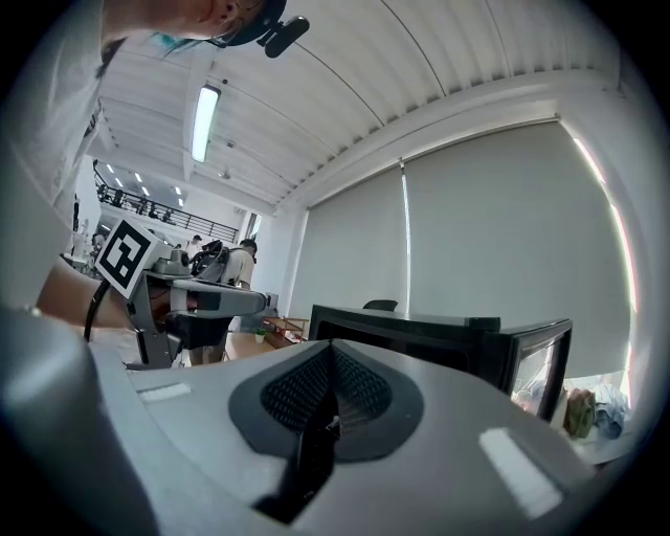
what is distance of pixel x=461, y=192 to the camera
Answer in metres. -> Its depth is about 0.98 metres.
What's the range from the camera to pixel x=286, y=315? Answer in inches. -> Estimated at 91 inches.
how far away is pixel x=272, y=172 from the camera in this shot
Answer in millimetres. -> It's 2209 millimetres away.
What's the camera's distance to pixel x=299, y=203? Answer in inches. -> The depth is 101 inches.
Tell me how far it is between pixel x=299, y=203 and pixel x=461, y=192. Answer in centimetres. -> Just about 229 centimetres.
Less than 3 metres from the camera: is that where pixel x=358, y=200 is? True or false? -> true
